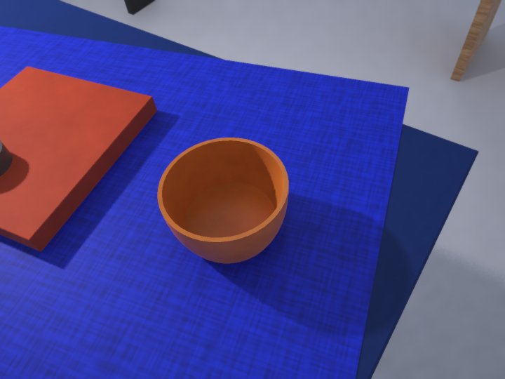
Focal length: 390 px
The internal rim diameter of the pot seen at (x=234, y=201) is 3.7 inches.
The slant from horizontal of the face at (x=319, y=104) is 0°.
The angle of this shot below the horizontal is 52°.
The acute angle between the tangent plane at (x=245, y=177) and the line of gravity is 18°.
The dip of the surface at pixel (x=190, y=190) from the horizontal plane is 74°.
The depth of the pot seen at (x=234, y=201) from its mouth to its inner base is 1.8 inches.
